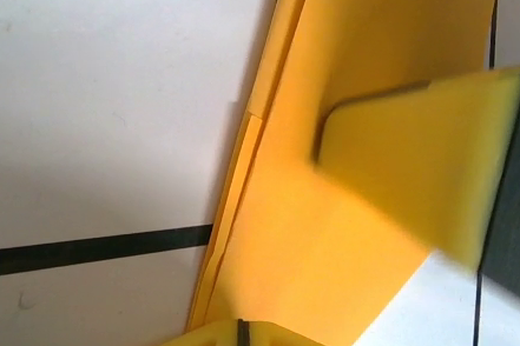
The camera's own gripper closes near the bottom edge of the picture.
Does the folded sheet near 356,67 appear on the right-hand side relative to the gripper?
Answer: yes
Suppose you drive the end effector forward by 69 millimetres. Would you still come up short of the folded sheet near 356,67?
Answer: no
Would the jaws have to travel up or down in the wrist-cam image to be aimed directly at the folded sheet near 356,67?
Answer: Head up to aim at the folded sheet near 356,67.
